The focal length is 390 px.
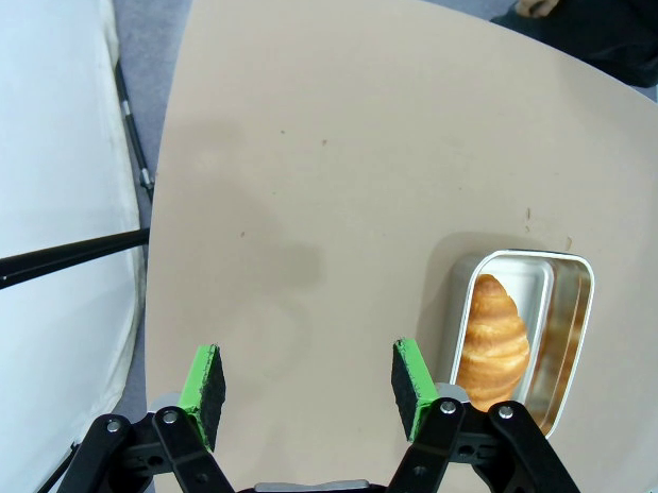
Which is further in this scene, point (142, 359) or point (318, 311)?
point (142, 359)

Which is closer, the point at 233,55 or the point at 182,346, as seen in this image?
the point at 233,55

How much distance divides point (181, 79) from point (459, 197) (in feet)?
0.83

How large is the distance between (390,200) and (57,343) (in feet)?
3.46

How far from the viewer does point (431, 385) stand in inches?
4.29

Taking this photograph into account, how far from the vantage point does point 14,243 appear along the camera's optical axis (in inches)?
26.59

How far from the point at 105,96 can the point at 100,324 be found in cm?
79.1

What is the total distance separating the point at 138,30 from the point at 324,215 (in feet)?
4.66

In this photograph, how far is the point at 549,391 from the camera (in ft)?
1.03

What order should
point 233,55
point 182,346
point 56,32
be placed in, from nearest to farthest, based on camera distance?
point 233,55
point 182,346
point 56,32

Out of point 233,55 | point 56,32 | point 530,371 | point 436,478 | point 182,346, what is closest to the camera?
point 436,478

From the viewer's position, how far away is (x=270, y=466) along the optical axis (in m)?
0.33

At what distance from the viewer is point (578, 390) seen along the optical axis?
0.35 metres

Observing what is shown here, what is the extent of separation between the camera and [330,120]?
0.976ft

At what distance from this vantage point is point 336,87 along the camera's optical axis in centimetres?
29.5

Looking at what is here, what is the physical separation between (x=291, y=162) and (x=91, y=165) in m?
1.05

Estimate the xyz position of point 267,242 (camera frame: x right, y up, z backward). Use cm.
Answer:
(-4.9, 0.3, -30.5)

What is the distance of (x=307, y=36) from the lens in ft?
0.95

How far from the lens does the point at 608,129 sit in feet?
1.04

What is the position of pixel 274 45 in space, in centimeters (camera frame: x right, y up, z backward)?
(-4.4, 16.7, -28.8)

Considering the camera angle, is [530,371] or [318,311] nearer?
[318,311]

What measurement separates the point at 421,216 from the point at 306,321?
0.422 feet

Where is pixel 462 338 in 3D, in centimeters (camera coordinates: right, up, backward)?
(10.3, -7.0, -27.8)
